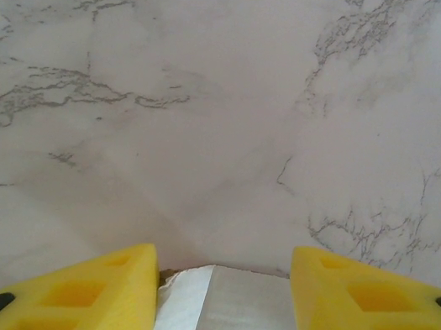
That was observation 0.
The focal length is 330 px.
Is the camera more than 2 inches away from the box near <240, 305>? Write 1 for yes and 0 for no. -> 1
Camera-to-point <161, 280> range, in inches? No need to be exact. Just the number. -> 4
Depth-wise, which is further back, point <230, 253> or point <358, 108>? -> point <358, 108>
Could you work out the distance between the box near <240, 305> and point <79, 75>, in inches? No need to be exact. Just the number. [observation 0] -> 4
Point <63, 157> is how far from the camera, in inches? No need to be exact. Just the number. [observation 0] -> 4
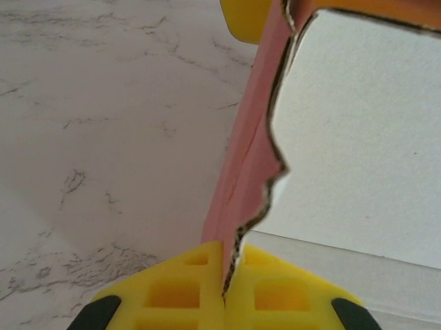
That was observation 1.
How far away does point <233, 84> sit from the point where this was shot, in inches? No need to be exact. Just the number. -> 9
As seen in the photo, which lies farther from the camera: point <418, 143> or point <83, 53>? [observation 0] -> point <418, 143>
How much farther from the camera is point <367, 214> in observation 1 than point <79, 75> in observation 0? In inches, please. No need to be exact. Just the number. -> 2
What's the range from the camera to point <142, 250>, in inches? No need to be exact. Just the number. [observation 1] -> 6
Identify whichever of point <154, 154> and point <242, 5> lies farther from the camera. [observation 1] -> point <154, 154>
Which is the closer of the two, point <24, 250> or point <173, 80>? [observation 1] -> point <24, 250>
